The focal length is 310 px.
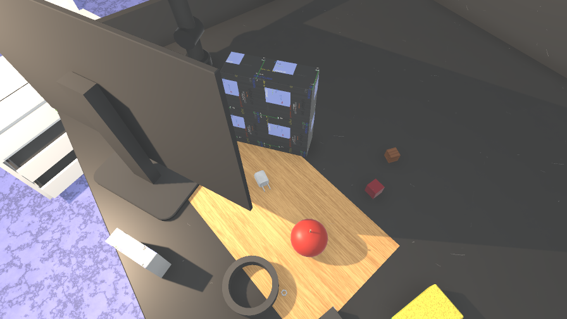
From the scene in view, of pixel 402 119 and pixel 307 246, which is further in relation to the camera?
pixel 402 119

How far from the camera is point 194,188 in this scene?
0.660m

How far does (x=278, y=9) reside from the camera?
1012 millimetres

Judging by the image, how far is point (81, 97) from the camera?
44.8cm

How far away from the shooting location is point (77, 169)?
130.7 centimetres

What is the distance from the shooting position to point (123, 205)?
0.651 m

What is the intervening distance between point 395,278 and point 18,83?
1325 mm

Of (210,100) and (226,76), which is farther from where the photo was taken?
(226,76)

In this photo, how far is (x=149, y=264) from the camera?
0.514m

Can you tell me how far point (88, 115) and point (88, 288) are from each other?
39.40 inches

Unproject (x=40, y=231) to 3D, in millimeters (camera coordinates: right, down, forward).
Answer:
(-1029, 307, 1326)

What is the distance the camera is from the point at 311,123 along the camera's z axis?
2.132 feet

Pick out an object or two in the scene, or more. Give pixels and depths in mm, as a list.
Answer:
- box (271, 102): 584 mm
- charger (261, 179): 654 mm
- cube (374, 188): 636 mm
- block (392, 155): 682 mm

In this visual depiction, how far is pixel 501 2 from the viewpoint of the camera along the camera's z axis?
2.842 feet

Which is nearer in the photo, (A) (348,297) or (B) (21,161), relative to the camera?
(A) (348,297)

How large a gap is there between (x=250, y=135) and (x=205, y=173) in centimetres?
20.1

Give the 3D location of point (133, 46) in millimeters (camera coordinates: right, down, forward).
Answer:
(-153, -116, 321)

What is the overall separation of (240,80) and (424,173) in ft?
1.441
